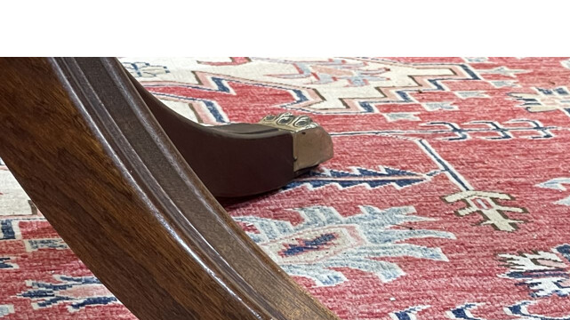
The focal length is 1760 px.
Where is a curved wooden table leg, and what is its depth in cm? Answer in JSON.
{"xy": [243, 148], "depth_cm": 122.7}
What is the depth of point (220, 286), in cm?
87.4
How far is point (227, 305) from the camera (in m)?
0.876
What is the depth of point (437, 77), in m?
1.651
